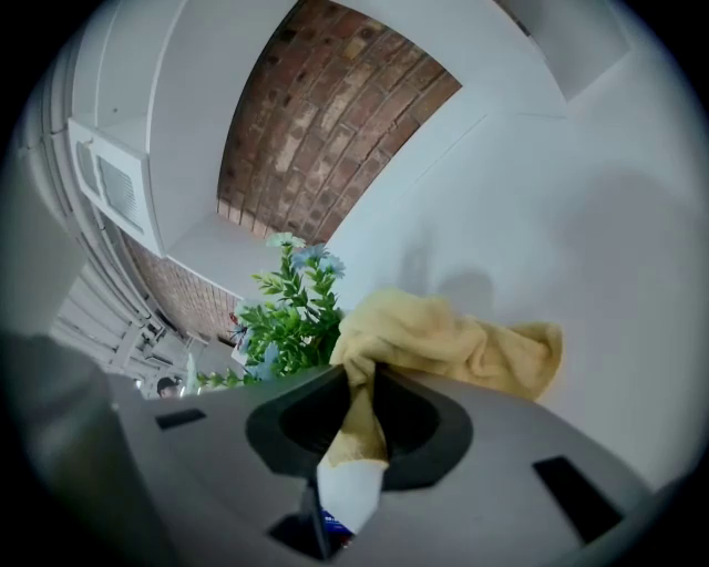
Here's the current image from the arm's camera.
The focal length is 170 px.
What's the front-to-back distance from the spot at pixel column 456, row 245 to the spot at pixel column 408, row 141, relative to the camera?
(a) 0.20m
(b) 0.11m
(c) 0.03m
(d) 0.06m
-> b
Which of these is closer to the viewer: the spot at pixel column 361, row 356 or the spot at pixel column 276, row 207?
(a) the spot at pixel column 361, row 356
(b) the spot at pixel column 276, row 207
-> a
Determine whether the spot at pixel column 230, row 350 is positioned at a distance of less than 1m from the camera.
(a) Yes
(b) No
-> b
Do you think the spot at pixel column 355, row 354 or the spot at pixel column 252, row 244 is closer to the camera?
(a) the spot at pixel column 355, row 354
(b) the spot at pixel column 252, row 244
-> a
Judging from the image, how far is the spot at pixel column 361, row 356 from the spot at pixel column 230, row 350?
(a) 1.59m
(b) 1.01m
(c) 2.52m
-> c
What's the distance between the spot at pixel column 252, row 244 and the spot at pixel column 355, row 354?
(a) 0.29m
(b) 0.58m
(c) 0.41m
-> b
